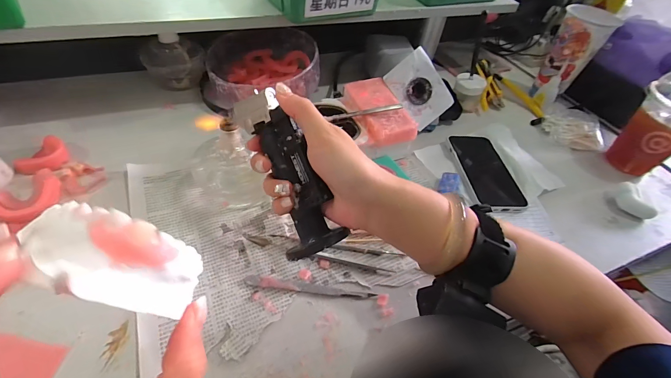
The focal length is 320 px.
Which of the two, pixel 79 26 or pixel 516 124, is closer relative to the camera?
pixel 79 26

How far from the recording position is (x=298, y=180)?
28.1 cm

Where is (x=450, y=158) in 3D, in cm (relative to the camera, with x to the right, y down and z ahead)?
(17.6, -4.6, 49.5)

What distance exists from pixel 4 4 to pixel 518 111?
75.8 cm

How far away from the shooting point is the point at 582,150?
56.1cm

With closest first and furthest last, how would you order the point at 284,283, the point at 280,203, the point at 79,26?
1. the point at 280,203
2. the point at 284,283
3. the point at 79,26

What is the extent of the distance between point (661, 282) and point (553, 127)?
760 millimetres

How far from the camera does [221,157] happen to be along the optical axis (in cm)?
35.3

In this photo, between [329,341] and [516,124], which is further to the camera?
[516,124]

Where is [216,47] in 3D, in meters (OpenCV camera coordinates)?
(-0.205, -0.243, 0.558)

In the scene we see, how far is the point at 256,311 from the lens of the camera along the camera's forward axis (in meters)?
0.313

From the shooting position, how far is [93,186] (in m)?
0.384

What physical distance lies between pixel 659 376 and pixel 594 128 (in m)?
0.505

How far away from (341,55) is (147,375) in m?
0.588

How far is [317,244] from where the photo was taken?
10.67 inches

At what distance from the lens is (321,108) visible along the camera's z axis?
18.31 inches

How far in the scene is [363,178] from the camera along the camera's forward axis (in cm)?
24.7

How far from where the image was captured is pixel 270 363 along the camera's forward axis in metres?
0.285

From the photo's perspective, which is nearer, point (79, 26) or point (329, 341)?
point (329, 341)

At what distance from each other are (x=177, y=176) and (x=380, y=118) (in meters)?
0.277

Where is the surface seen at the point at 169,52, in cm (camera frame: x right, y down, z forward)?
(-26.3, -21.5, 51.3)

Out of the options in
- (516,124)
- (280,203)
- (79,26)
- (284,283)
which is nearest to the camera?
(280,203)

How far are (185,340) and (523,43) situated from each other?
980mm
